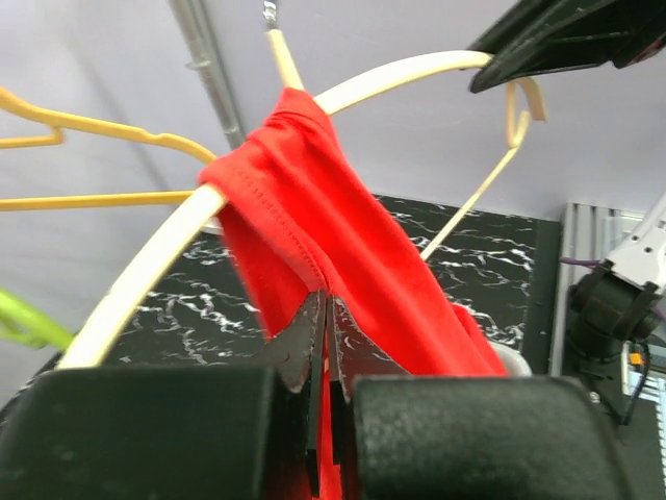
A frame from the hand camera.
Measured from the camera, pixel [311, 128] is 14.7 cm away.
The 3D distance between pixel [504, 319] and pixel [311, 128] comes to 55.7 cm.
Of pixel [414, 121] and pixel [88, 106], the one with the larger depth is pixel [414, 121].
Taking depth into account, pixel [88, 106] and pixel [81, 281] are 29.5 cm apart.
The camera sees pixel [635, 77] at a depth of 59.4 cm.
Between pixel [504, 319] and pixel [134, 269], the one more in the foreground is pixel [134, 269].
The distance between the camera and pixel [81, 281] comes out to 70.4 cm.
